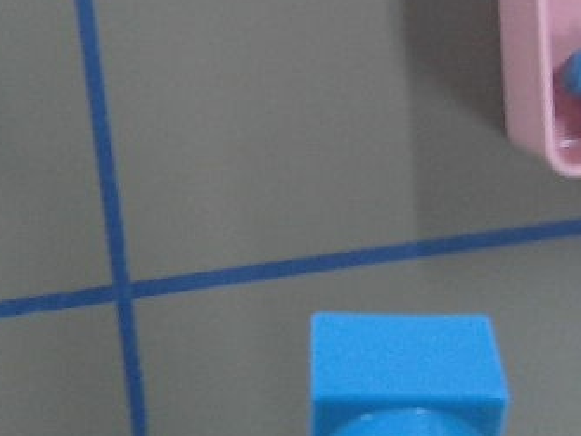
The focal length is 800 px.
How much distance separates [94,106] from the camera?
46.5cm

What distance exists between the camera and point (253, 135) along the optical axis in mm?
468

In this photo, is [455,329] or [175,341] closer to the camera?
[455,329]

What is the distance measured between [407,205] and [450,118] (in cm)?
5.7

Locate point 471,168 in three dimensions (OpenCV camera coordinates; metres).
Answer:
(0.107, -0.029, 0.470)

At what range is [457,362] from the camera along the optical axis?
5.96 inches

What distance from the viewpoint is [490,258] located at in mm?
476

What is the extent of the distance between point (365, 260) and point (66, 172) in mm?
181

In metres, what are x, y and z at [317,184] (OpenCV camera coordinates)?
(0.016, -0.020, 0.471)

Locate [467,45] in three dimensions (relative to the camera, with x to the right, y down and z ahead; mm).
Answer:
(104, -101, 461)

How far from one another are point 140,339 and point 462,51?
9.97 inches

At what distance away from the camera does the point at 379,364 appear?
0.153 m

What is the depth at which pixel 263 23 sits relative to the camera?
1.509 feet

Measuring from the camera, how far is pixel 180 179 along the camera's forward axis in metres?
0.471

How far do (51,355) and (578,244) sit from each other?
1.043 feet

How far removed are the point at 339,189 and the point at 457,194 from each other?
0.070 m

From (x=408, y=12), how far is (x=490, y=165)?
10.1cm

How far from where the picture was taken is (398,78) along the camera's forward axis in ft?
1.521

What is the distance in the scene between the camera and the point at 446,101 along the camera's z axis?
46.5cm

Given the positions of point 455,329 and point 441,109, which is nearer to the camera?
point 455,329
